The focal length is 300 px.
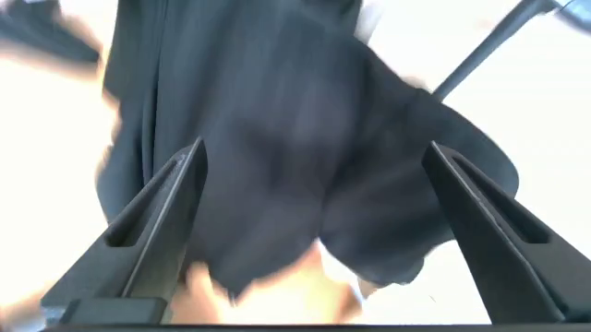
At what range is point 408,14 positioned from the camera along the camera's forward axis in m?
0.572
